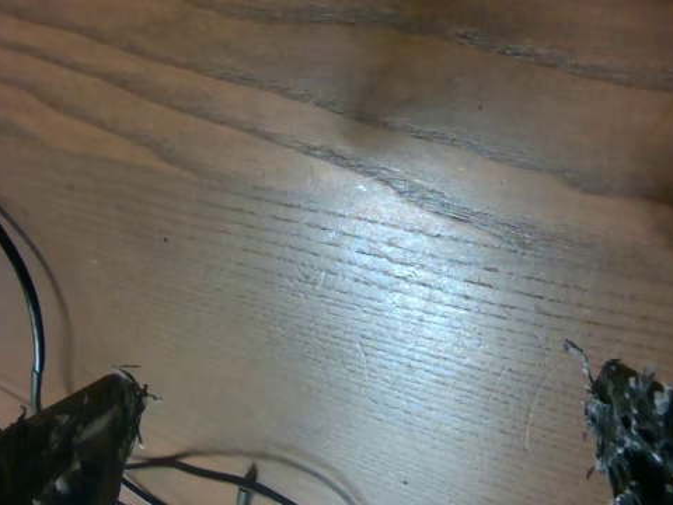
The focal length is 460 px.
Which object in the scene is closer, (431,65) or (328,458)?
(431,65)

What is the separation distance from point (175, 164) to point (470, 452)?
0.15 metres

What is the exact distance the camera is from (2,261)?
0.23m

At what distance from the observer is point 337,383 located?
0.601ft

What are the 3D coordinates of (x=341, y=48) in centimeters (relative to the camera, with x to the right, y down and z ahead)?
(0.1, -5.3, 11.7)

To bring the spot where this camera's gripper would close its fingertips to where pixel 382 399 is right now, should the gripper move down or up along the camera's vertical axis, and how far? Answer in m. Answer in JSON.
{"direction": "down", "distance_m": 0.023}

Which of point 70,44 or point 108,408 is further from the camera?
point 70,44

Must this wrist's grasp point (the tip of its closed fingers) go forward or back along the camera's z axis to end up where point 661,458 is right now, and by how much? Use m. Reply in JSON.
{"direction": "back", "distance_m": 0.021}

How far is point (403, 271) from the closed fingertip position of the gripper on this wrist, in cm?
6.0

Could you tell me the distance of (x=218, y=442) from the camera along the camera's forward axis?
0.24 m

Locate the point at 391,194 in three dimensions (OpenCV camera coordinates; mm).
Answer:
(16, -17, 132)

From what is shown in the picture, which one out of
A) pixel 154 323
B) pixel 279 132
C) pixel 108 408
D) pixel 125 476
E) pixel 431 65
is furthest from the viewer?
pixel 125 476

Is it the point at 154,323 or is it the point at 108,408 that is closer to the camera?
the point at 108,408

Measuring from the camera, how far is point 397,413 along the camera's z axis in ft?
0.59

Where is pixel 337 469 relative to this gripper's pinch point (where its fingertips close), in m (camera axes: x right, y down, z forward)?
(-0.002, 0.068, 0.119)

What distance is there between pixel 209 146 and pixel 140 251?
0.07m

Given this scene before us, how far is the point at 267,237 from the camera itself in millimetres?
159

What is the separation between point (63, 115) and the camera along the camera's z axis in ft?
0.54

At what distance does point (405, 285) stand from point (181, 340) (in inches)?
4.52

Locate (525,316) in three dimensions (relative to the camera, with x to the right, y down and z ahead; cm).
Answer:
(5.7, 1.9, 13.6)

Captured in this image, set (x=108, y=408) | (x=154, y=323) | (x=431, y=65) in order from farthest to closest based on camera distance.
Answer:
1. (x=154, y=323)
2. (x=431, y=65)
3. (x=108, y=408)

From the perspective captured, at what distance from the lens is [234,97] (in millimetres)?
136

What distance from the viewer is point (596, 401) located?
92 millimetres

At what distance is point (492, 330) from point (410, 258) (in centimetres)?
3.5

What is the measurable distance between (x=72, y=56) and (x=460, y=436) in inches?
7.54

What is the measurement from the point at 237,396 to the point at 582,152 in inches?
6.90

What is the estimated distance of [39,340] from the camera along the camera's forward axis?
0.751 ft
